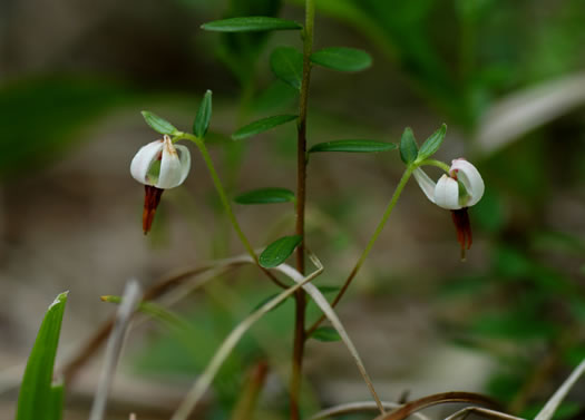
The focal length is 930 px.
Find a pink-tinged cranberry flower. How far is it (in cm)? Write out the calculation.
Position in the image: (158, 173)
Edges: (144, 233), (169, 137)
Apparent span = sqrt((169 - 144)^2 + (233 - 137)^2) = 99 px
Physical span: about 1.3 cm
Depth = focal length * physical span / apparent span = 930 * 1.3 / 99 = 12.2 cm
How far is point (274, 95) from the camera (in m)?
0.182
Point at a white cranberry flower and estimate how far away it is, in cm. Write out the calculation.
Position in the image: (455, 195)
Edges: (452, 160), (470, 246)
Apparent span = sqrt((470 - 452)^2 + (246 - 160)^2) = 88 px
Physical span: about 1.1 cm
Depth = focal length * physical span / apparent span = 930 * 1.1 / 88 = 11.6 cm
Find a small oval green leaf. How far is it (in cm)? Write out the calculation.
Position in the image: (251, 25)
Edges: (201, 26), (301, 26)
Apparent span = 301 - 201 = 100 px
Physical span: about 1.3 cm
Depth = focal length * physical span / apparent span = 930 * 1.3 / 100 = 12.1 cm
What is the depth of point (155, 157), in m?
0.121
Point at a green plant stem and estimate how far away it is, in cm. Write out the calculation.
Position in the image: (370, 243)
Edges: (310, 334), (417, 165)
Apparent span = sqrt((417 - 310)^2 + (334 - 165)^2) = 200 px
Physical span: about 2.6 cm
Depth = focal length * physical span / apparent span = 930 * 2.6 / 200 = 12.1 cm
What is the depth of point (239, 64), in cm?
17.7
